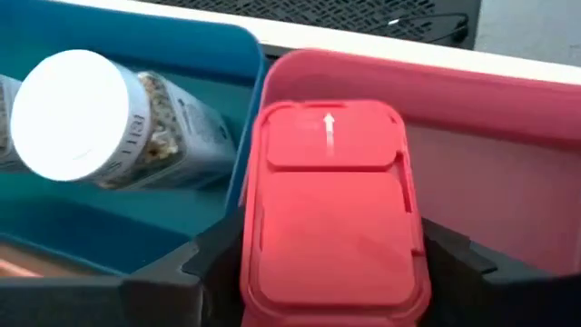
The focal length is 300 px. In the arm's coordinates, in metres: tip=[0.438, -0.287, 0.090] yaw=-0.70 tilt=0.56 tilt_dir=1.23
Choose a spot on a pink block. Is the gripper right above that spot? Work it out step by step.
Pink block: at (331, 218)
Going straight down, the gripper lands at: (323, 216)
Offset right in the image: about 0.006 m
Offset up in the image: about 0.000 m
Image right, in the arm's axes = (cos(yaw), sin(yaw)) = (cos(-0.70), sin(-0.70)) = (0.765, -0.644)
Image up, in the arm's axes = (-sin(yaw), cos(yaw)) = (0.644, 0.765)
Move = offset right * image right + offset up * image up = 0.006 * (0.765, -0.644) + 0.000 * (0.644, 0.765) = (0.005, -0.004) m
Target = tip + move = (0.438, -0.287) + (0.005, -0.004) = (0.443, -0.291) m
Distance to move = sqrt(0.005^2 + (-0.004)^2) = 0.006 m
Lined up (within 0.02 m)? 0.006 < 0.02, so yes
